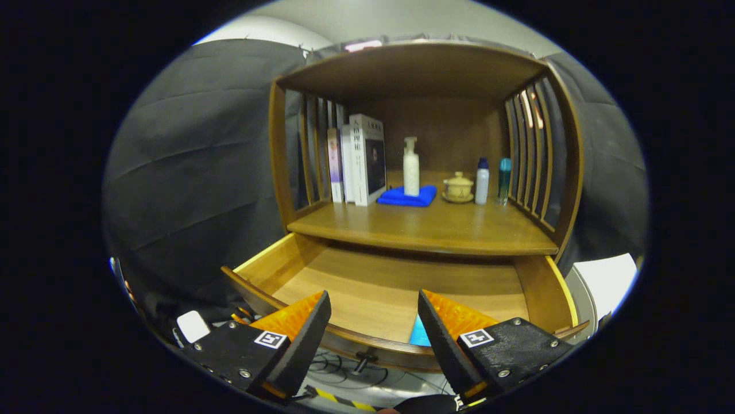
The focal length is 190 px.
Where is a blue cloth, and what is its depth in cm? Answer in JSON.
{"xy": [394, 197], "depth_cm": 49.0}
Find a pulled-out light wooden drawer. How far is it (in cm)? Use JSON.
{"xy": [371, 278], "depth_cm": 35.8}
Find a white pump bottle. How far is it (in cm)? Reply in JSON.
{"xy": [409, 157], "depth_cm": 48.5}
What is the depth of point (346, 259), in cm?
43.1
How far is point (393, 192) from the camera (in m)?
0.51
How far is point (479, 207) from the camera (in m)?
0.42
